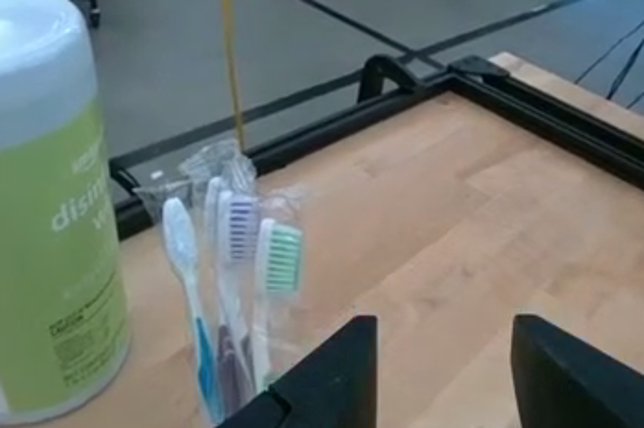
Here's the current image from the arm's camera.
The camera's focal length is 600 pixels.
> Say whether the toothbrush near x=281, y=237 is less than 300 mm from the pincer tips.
Yes.
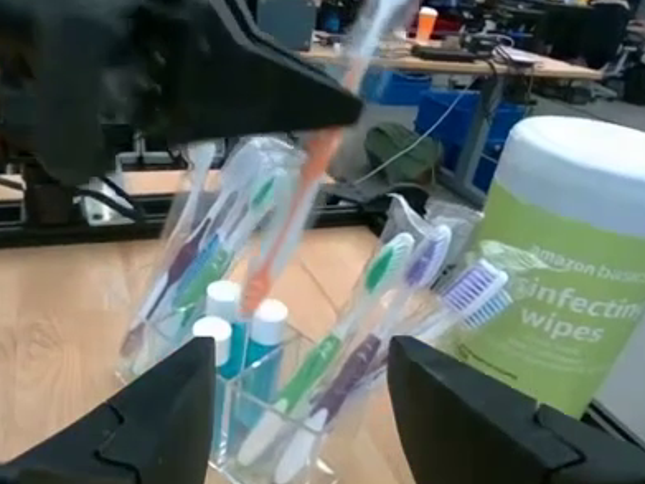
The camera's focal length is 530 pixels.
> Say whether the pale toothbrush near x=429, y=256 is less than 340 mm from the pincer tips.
Yes.
